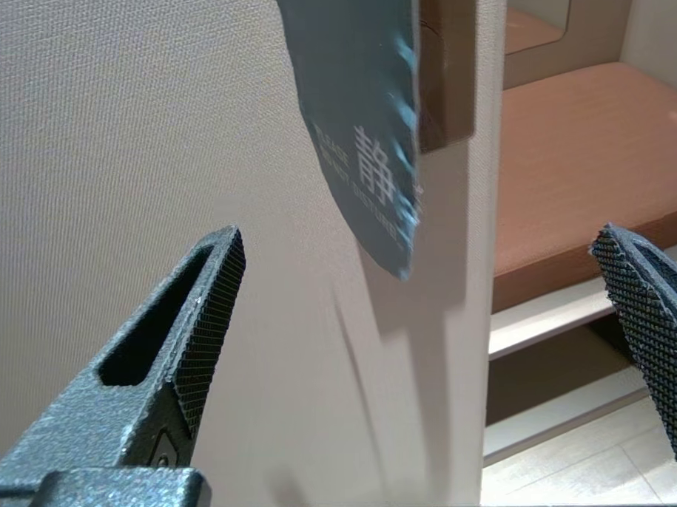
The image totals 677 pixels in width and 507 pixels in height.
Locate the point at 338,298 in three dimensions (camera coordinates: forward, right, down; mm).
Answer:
(336, 1, 31)

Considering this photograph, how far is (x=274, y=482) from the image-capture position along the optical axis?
458 mm

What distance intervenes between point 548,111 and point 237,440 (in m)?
0.802

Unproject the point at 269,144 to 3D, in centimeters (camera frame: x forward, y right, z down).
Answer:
(25.0, -3.5, -5.5)

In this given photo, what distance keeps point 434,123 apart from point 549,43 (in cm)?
85.3

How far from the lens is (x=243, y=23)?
212 mm

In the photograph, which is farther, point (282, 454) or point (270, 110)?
point (282, 454)

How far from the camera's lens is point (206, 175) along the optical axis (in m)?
0.250

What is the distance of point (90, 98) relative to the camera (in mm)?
212

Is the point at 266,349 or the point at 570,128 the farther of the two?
the point at 570,128

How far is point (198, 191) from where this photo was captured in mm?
254

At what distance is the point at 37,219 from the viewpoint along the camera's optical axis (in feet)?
0.778

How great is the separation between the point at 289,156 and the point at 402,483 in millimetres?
458

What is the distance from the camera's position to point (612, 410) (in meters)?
0.962

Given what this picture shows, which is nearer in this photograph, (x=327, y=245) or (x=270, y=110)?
(x=270, y=110)

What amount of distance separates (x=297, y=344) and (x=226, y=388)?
0.061 meters

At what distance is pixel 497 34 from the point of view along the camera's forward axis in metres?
0.252
